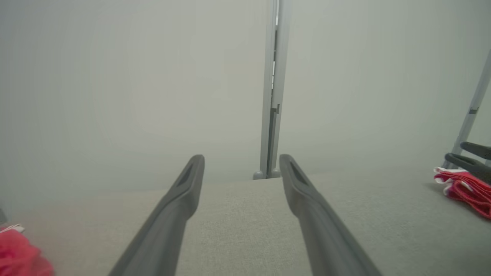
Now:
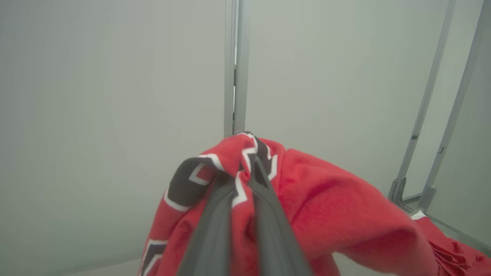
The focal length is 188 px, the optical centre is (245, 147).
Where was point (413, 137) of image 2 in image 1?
[471, 111]
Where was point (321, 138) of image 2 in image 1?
[363, 103]
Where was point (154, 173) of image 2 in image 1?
[202, 125]
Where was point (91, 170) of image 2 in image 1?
[153, 117]
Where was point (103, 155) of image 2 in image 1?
[163, 104]
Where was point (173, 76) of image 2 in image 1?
[222, 35]
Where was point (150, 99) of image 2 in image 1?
[203, 56]
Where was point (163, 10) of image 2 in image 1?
out of view
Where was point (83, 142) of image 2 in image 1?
[148, 92]
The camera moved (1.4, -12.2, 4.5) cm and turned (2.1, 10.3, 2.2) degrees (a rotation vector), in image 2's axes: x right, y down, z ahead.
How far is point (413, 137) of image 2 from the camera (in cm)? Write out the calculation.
Match in image 1: (471, 111)
Lens distortion: too large to triangulate
Depth ≈ 95.5 cm
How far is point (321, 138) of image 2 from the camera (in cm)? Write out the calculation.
Match in image 1: (363, 103)
Lens distortion: small
Without the rotation = (363, 103) rotated by (-2.1, -10.3, -2.2) degrees = (318, 110)
Parallax in y = 110 - 138 = -28 px
Pixels from centre = 110 - 147 = -37 px
Depth = (focal length * move down - pixels from centre * move ahead) / parallax = (188 * (-12.2) - (-37) * 4.5) / (-28) = (-2293.6 - (-166.5)) / (-28) = -2127.1 / (-28) = 76.0 cm
